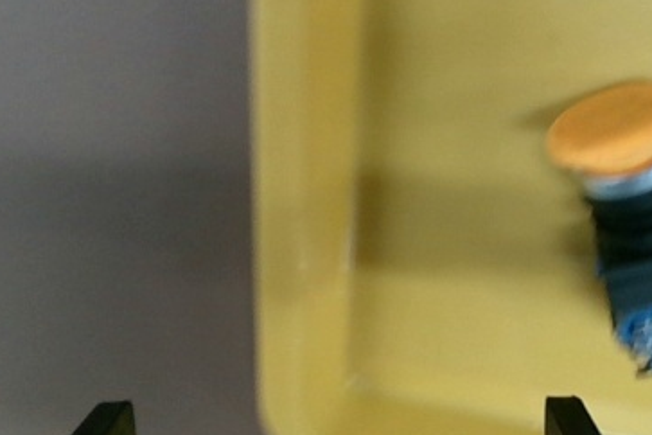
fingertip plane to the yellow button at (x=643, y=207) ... 25 millimetres
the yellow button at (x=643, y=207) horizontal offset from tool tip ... right 79 millimetres
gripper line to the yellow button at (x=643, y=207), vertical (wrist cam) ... up 44 millimetres
